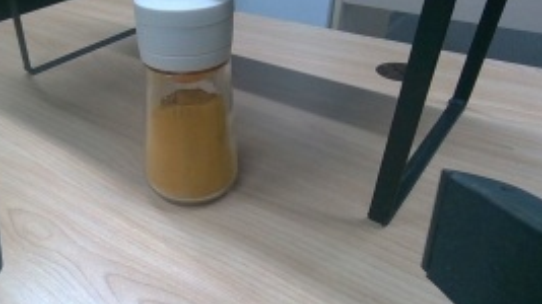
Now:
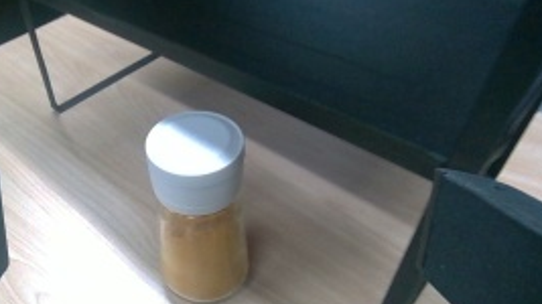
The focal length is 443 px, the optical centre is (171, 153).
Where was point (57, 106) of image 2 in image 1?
[31, 69]
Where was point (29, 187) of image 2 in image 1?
[1, 129]
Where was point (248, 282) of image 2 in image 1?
[237, 187]
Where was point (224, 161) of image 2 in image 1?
[215, 1]
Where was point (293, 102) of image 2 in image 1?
out of view
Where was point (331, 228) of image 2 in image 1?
[317, 144]
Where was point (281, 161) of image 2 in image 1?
[260, 100]
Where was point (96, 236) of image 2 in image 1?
[74, 161]
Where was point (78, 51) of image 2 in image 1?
[51, 33]
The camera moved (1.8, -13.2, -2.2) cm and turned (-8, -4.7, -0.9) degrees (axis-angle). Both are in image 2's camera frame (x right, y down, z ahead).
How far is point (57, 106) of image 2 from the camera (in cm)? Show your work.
Match in image 1: (31, 69)
Lens distortion: small
Corrected for the turn = (31, 69) rotated by (8, 4.7, 0.9) degrees = (68, 3)
Disparity in y = 3 - 106 = -103 px
Pixels from centre = 3 - 153 = -150 px
Depth = (focal length · move down - pixels from centre · move ahead) / disparity = (443 · (-13.2) - (-150) · (-2.2)) / (-103) = (-5847.6 - 330) / (-103) = -6177.6 / (-103) = 60.0 cm
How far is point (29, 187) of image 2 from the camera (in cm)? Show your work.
Match in image 1: (1, 129)
Lens distortion: small
Corrected for the turn = (1, 129) rotated by (8, 4.7, 0.9) degrees = (40, 65)
Disparity in y = 65 - 187 = -122 px
Pixels from centre = 65 - 153 = -88 px
Depth = (focal length · move down - pixels from centre · move ahead) / disparity = (443 · (-13.2) - (-88) · (-2.2)) / (-122) = (-5847.6 - 193.6) / (-122) = -6041.2 / (-122) = 49.5 cm
